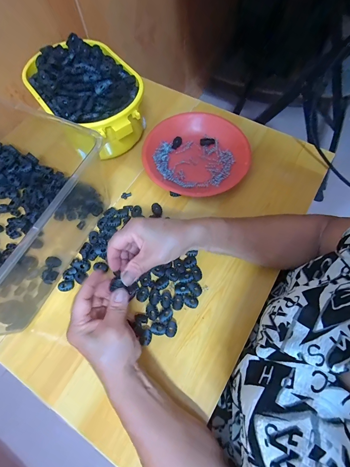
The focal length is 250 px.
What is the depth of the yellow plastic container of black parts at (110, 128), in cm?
46.5
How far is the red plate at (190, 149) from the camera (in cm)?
47.1
